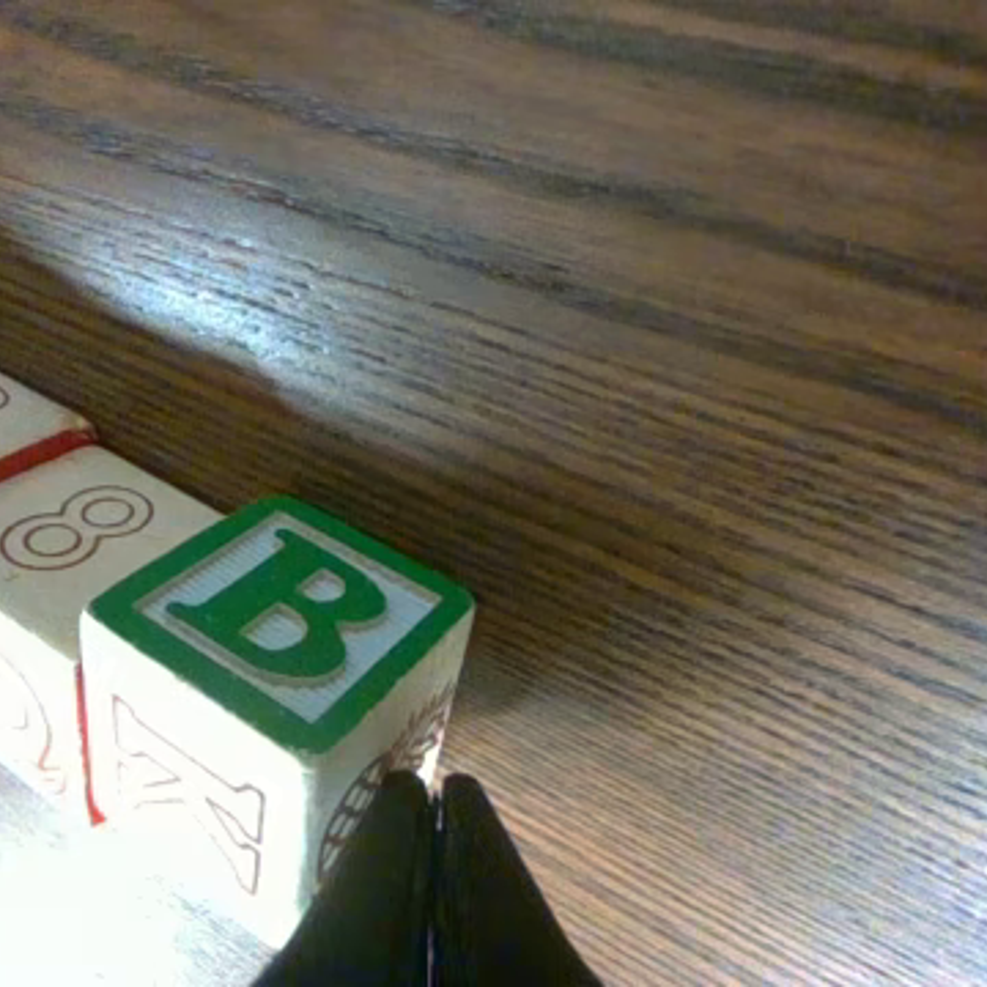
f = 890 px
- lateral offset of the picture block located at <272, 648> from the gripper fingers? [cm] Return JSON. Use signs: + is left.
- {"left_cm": 1.4}
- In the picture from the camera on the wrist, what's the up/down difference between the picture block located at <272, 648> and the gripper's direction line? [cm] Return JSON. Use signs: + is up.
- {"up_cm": 2.2}
